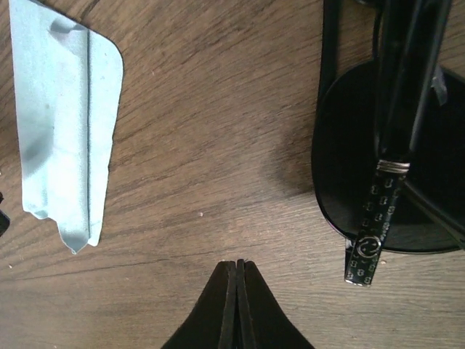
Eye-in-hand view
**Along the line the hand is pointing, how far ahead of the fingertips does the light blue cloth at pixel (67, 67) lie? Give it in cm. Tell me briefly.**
7.1 centimeters forward.

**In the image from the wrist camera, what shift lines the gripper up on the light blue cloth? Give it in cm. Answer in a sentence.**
Move the gripper 8.1 centimeters to the left and 6.1 centimeters up.

